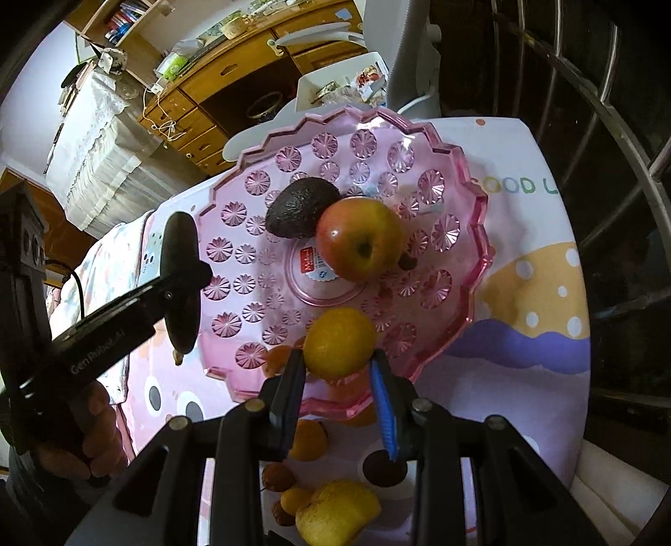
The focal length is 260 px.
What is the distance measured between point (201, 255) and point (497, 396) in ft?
1.01

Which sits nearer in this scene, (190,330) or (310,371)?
(310,371)

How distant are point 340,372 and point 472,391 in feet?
0.44

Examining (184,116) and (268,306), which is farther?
(184,116)

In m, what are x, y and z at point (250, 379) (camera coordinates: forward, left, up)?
(0.182, 0.067, -0.069)

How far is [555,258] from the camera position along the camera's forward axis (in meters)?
0.17

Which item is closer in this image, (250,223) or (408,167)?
(408,167)

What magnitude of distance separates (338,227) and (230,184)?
0.16 meters

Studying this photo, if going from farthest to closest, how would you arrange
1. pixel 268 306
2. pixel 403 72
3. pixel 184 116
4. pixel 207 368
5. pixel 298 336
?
pixel 184 116 → pixel 403 72 → pixel 268 306 → pixel 298 336 → pixel 207 368

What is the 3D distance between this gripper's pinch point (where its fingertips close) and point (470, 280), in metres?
0.09

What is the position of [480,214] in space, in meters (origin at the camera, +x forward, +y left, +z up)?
(0.140, -0.092, 0.047)

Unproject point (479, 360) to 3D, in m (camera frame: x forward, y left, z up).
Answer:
(0.179, -0.115, -0.058)

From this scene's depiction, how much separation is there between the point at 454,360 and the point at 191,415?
0.32 meters

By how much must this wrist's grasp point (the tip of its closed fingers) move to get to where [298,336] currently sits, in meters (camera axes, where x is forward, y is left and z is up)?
(0.092, 0.034, -0.005)

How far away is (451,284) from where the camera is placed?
151 millimetres

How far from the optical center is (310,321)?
23.2cm

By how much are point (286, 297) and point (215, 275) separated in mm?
78

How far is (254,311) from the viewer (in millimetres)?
240

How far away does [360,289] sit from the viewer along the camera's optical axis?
0.23 m

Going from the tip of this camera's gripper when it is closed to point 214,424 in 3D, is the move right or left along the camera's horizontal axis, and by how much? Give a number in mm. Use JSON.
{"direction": "left", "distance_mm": 41}

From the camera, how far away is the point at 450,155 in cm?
15.9

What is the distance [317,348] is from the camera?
0.366 feet

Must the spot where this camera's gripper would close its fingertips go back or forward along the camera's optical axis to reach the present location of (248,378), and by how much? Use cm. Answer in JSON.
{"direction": "forward", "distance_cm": 5.3}

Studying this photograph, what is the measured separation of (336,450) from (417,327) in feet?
0.46

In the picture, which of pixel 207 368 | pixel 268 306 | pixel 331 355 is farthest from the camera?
pixel 268 306

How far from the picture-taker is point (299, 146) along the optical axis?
242mm

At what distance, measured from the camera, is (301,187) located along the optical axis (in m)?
0.21
